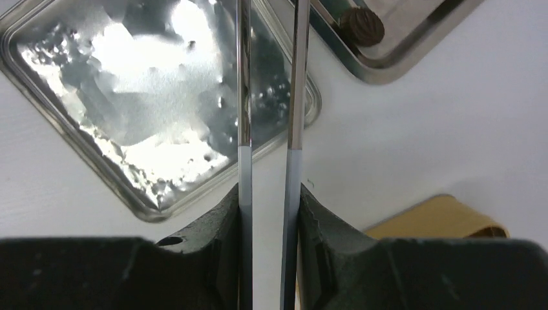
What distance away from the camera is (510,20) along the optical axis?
23.0 centimetres

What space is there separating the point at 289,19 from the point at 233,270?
0.192m

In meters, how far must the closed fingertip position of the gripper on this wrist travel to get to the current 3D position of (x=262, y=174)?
0.098

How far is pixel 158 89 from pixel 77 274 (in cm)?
20.9

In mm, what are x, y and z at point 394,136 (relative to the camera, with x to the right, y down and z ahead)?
(109, -17, 249)

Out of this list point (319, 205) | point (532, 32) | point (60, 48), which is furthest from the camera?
point (532, 32)

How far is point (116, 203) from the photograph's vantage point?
24.3cm

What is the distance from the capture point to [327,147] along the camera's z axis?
0.246 meters

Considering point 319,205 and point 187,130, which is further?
point 187,130

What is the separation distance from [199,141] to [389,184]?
0.178 m

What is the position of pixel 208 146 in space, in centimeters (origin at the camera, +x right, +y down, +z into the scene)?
(-5.4, -0.8, 23.4)

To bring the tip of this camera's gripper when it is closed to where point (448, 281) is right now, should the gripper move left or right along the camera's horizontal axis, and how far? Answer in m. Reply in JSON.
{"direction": "right", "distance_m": 0.021}

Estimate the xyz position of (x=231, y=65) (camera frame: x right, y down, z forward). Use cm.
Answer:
(-3.2, -7.1, 21.8)

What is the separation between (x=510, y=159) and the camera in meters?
0.265

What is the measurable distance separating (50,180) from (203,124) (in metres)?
0.137

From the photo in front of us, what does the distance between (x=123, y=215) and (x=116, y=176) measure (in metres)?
0.037

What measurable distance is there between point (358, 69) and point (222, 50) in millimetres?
108

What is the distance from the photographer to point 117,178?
0.235 m

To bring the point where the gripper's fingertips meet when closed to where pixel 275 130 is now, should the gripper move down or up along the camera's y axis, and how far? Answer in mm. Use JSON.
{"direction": "up", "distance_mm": 38}

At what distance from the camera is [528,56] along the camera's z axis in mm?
240

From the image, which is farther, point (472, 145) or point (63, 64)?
point (472, 145)

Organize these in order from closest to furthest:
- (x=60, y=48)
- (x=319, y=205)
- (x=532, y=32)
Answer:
1. (x=319, y=205)
2. (x=60, y=48)
3. (x=532, y=32)

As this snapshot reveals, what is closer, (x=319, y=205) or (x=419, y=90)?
(x=319, y=205)

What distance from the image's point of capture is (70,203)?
9.39 inches

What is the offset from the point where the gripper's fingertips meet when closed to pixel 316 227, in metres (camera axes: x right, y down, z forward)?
(0.015, 0.005, -0.064)

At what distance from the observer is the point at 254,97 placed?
0.226m

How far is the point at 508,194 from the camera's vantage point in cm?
27.6
